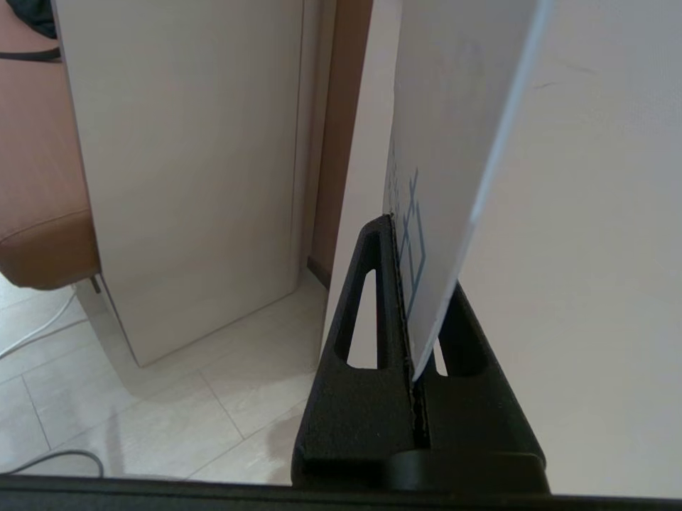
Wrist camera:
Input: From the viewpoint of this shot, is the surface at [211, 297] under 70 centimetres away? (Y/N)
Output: N
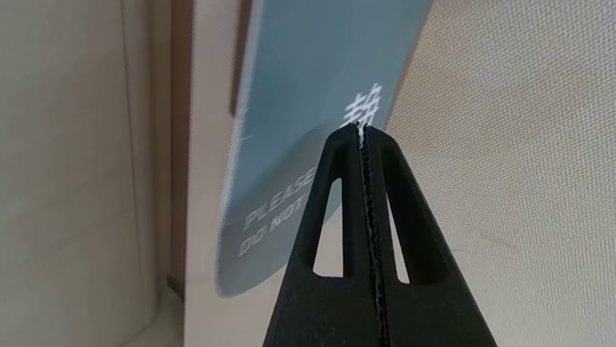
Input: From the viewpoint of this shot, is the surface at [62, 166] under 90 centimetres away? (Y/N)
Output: Y
